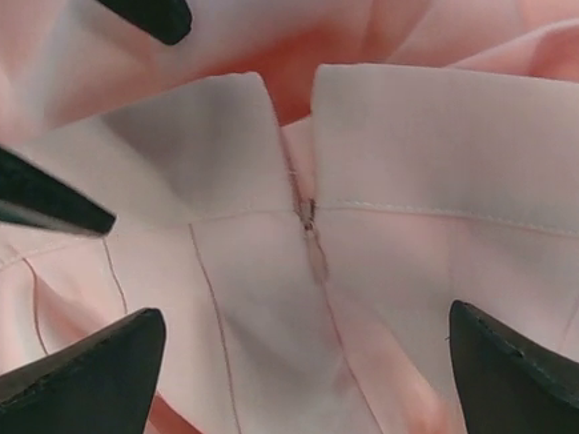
* **direct distance the surface at (322, 48)–the surface at (285, 346) (inches):** 4.0
* **lens-to-surface at (405, 273) distance (inches):** 6.2
* **d(the surface at (346, 103), the surface at (405, 273)) (inches):** 2.1
